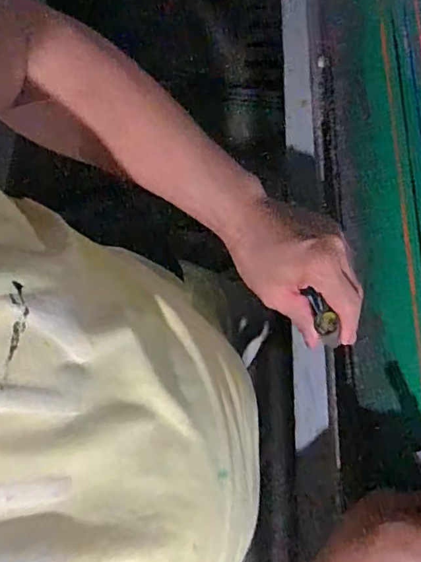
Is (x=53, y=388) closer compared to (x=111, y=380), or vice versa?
(x=53, y=388)

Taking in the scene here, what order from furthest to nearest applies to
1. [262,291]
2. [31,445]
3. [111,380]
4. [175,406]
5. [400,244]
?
[400,244]
[262,291]
[175,406]
[111,380]
[31,445]

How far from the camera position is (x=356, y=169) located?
57.4cm

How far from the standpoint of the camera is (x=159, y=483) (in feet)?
1.03

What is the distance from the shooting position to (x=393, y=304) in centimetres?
53.1

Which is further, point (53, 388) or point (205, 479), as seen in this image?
point (205, 479)

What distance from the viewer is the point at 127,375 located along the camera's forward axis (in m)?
0.30

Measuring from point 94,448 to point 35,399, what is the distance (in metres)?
0.05

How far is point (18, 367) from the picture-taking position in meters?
0.24

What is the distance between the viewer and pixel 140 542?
0.987 ft

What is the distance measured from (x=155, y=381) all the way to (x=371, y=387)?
272 millimetres

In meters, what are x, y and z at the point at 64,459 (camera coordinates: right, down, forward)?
(-0.064, 0.078, 0.265)

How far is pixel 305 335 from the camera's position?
470 mm

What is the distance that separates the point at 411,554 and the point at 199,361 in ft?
0.69

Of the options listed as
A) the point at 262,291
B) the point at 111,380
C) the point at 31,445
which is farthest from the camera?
the point at 262,291

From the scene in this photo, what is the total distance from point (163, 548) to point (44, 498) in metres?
0.09

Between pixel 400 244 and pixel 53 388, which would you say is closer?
pixel 53 388

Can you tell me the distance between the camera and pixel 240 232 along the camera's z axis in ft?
1.46

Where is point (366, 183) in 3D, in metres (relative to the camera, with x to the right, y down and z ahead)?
(0.178, -0.112, 0.569)

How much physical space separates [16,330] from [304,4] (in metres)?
0.54

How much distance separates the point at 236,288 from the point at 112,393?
423 millimetres

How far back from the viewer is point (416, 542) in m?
0.41

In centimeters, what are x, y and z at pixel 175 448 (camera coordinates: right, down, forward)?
(-1.8, 9.1, 32.4)
